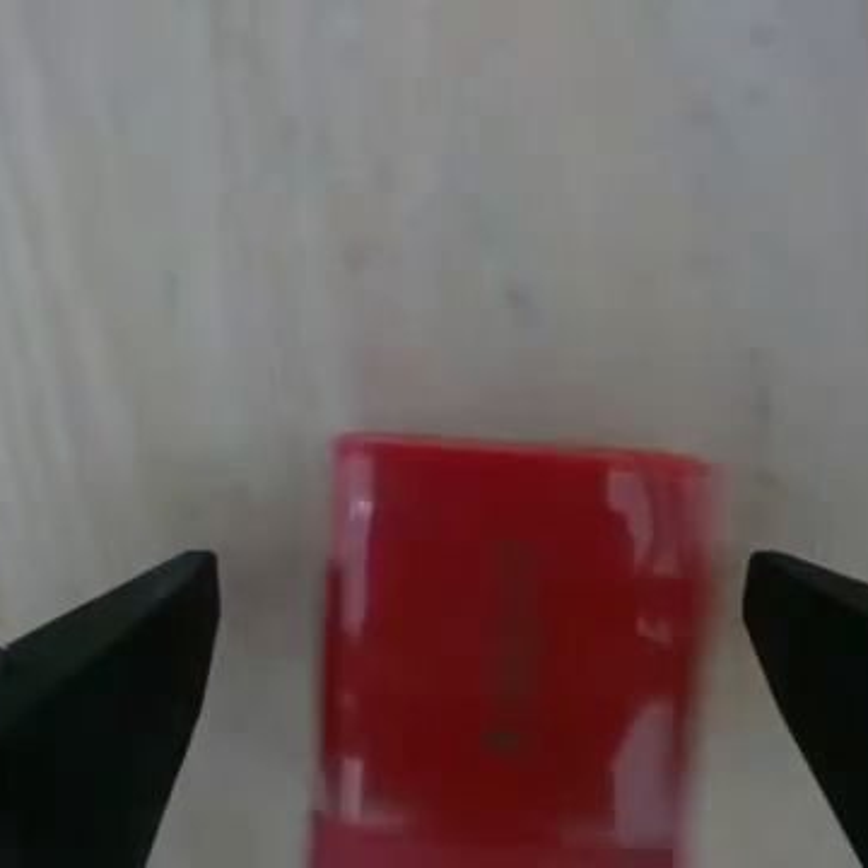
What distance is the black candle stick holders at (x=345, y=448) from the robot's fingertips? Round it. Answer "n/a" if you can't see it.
n/a
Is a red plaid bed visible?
nope
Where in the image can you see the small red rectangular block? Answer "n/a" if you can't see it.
(x=512, y=637)
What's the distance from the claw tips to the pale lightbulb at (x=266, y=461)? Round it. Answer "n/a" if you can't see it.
n/a
